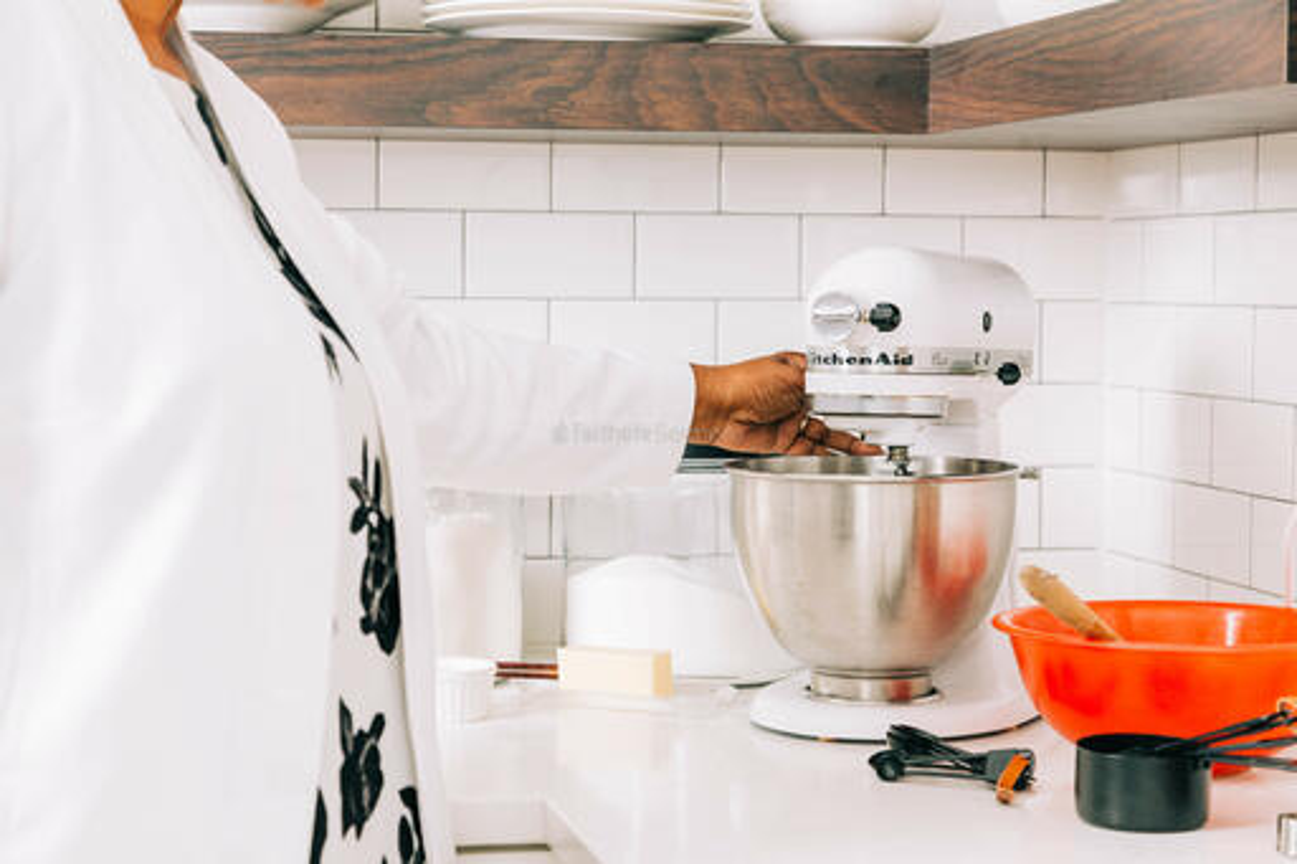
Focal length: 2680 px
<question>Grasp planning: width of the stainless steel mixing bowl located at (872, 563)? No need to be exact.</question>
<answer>0.2 meters.</answer>
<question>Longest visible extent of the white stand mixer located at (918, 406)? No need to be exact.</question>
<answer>0.4 meters.</answer>
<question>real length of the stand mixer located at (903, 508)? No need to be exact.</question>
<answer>0.4 meters.</answer>
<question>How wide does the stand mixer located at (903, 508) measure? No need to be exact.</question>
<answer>0.2 meters.</answer>
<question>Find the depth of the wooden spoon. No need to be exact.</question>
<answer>1.9 meters.</answer>
